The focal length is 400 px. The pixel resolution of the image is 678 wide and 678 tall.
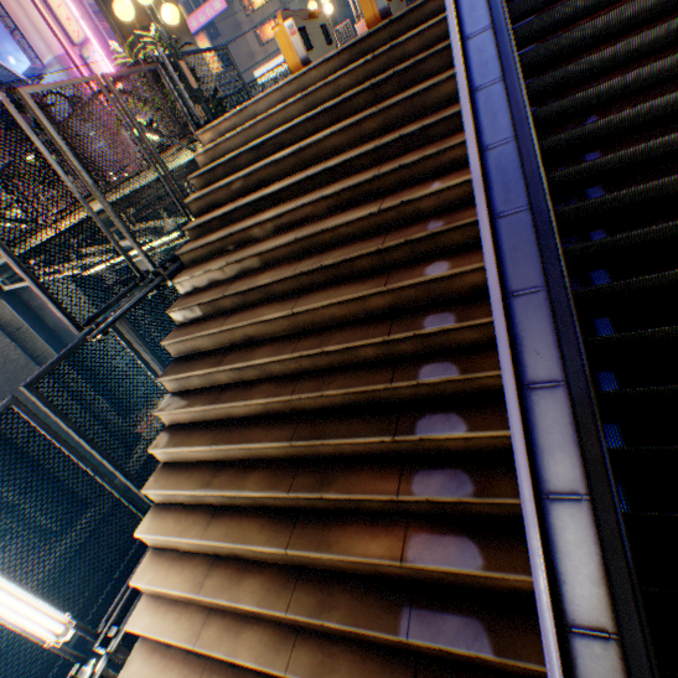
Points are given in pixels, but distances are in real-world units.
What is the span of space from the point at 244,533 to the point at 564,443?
113 inches

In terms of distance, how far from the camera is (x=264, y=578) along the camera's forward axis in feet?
11.7

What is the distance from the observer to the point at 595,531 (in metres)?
1.90

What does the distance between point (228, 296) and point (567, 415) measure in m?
3.69

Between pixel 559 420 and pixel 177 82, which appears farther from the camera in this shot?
pixel 177 82

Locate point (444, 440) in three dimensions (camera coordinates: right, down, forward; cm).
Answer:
(80, 76, 304)

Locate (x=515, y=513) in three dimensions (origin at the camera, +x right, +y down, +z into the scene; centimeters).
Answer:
(120, 119, 275)

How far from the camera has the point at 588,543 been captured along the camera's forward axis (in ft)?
6.24

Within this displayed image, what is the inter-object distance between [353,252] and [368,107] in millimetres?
2024

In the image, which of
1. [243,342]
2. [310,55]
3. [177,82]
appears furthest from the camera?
[310,55]

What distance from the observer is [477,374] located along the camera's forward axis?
297cm

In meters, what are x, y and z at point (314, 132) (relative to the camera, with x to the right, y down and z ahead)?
(-0.31, -2.62, 4.93)

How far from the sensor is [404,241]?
3573 millimetres

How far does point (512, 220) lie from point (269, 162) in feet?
11.4

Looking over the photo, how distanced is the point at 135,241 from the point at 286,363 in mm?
2869

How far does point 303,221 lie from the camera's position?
15.0 ft

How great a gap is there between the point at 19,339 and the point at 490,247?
1165cm

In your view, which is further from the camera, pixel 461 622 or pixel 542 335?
pixel 461 622

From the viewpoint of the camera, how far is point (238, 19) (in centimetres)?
4250

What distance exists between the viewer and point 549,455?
207cm

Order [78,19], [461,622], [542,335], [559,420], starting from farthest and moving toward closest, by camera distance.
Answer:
[78,19] → [461,622] → [542,335] → [559,420]

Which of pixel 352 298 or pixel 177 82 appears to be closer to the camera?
pixel 352 298

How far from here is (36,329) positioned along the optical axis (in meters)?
12.0
